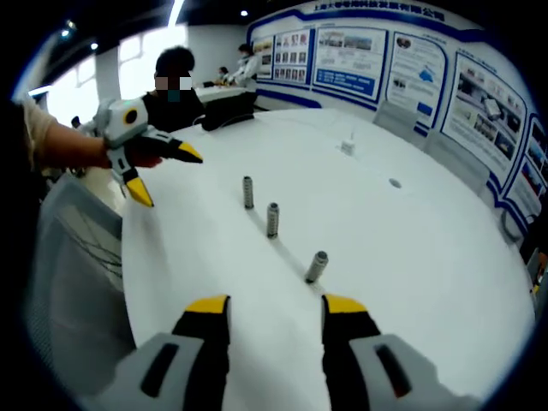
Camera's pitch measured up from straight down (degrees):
48°
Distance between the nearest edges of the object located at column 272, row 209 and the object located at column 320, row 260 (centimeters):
7 cm
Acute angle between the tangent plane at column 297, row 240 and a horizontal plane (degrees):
0°
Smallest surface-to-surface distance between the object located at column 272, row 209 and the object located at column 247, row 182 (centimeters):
6 cm
